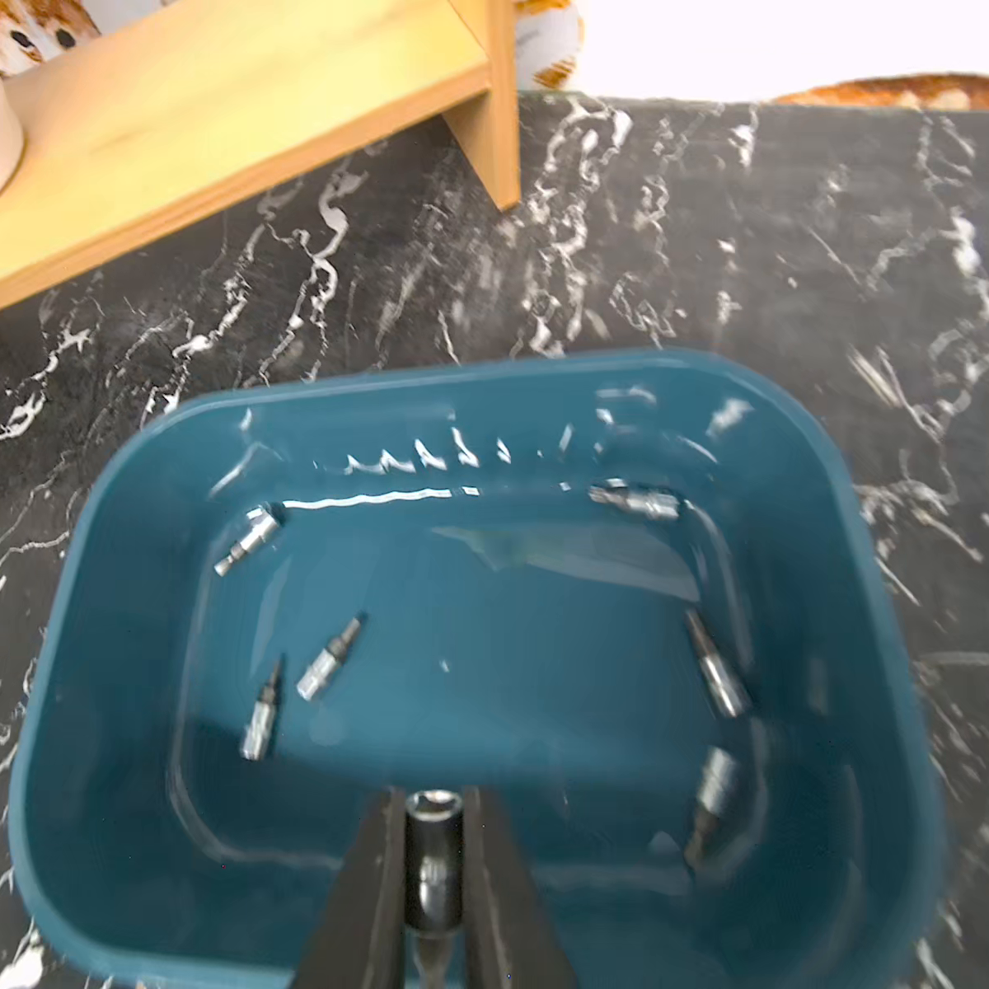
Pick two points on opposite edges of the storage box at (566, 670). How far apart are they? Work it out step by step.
Real size ≈ 24.6 cm
Endpoints: (36, 670), (907, 670)
Size in the image = 907 − 36 = 871 px
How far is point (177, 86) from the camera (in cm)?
28.3
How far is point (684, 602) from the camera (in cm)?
20.8
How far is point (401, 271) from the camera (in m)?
0.304
